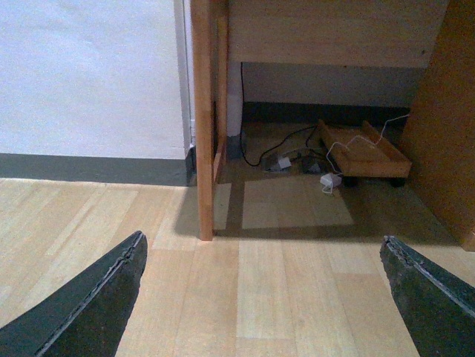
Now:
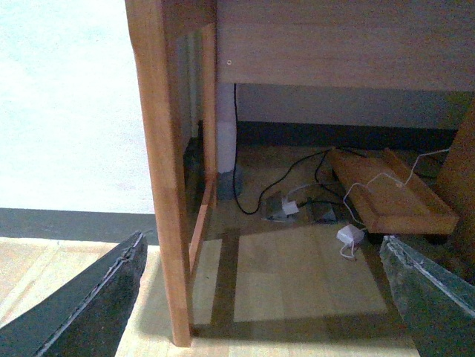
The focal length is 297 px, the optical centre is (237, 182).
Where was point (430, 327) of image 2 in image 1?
on the gripper
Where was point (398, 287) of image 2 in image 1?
on the gripper
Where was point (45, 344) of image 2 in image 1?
on the gripper
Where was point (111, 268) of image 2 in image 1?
on the gripper
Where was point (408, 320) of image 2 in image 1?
on the gripper
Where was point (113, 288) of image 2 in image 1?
on the gripper
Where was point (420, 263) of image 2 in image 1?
on the gripper
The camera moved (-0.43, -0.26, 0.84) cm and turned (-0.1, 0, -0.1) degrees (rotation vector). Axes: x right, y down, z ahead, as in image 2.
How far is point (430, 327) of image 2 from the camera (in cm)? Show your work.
In image 1: it moves with the camera, so can't triangulate
Depth ~ 8.0 cm
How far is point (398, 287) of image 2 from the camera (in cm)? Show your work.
In image 1: it moves with the camera, so can't triangulate
Depth ~ 9.2 cm
